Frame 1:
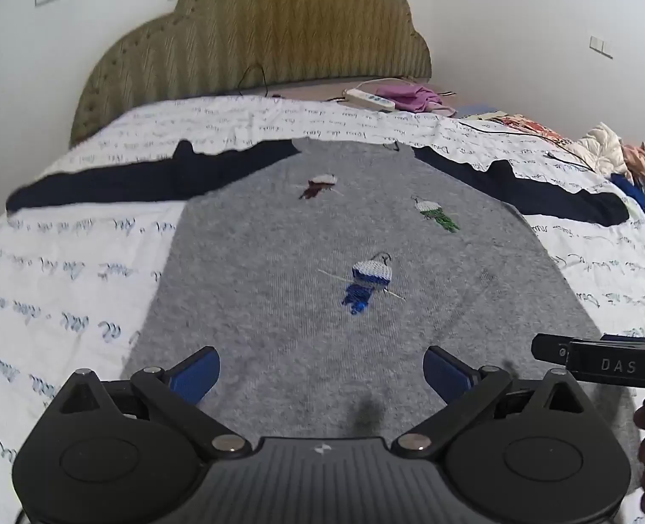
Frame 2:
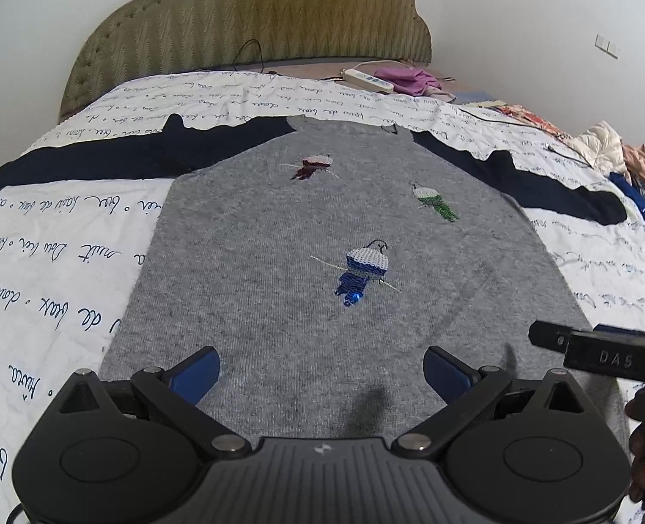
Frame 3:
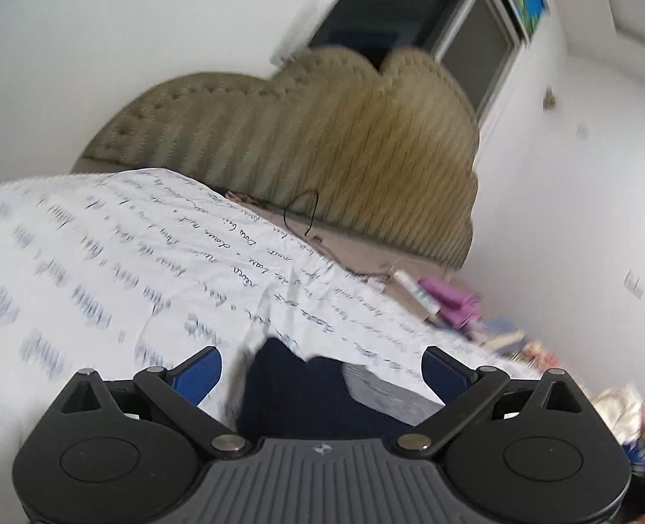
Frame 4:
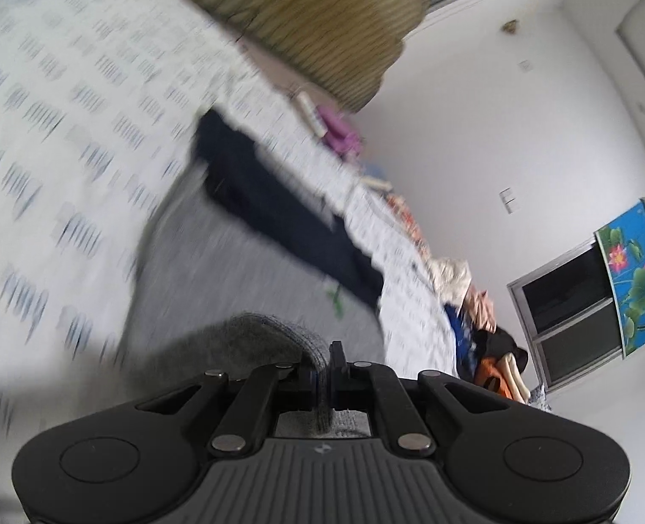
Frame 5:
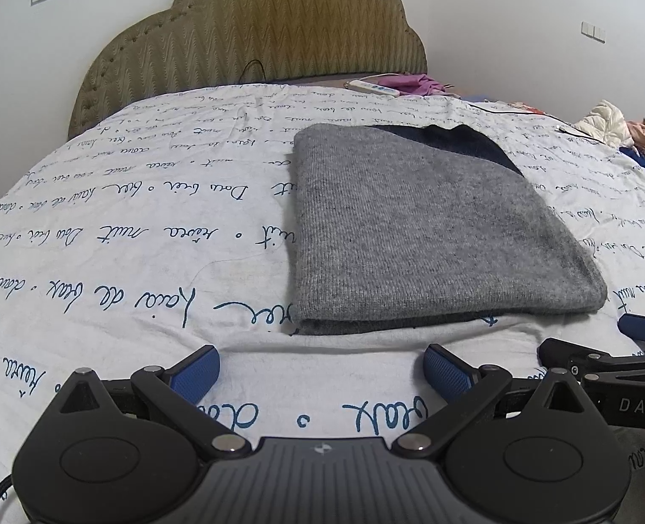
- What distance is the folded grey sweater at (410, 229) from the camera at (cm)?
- about 18.3 cm
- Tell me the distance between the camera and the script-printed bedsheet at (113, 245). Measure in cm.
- about 19.2 cm
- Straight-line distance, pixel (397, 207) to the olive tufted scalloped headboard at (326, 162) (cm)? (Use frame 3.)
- about 44.6 cm
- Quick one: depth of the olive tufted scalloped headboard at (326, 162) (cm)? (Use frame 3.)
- about 96.5 cm
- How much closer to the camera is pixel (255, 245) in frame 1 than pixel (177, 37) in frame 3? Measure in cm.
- 24.0 cm
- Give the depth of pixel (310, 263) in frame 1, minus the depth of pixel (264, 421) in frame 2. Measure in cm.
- 13.3 cm
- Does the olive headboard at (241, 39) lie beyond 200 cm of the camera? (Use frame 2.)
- no
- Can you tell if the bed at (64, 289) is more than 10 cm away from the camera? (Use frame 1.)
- yes
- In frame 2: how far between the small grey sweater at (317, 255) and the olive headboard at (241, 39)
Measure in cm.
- about 103.6 cm
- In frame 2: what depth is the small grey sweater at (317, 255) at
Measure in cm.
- about 26.0 cm
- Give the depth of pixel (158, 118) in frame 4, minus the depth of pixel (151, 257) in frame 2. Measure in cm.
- 6.1 cm
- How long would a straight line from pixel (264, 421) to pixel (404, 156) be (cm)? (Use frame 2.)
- about 38.8 cm
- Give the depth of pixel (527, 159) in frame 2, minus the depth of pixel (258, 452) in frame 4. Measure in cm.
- 47.8 cm
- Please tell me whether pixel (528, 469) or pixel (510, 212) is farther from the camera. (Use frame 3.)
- pixel (510, 212)
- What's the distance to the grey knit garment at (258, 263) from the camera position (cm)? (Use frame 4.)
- about 33.9 cm
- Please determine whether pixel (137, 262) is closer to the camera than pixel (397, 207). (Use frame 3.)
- yes
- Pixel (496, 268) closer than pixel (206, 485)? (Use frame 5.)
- no
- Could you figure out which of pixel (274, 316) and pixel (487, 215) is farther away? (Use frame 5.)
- pixel (487, 215)
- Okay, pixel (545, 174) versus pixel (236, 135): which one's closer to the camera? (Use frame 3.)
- pixel (236, 135)
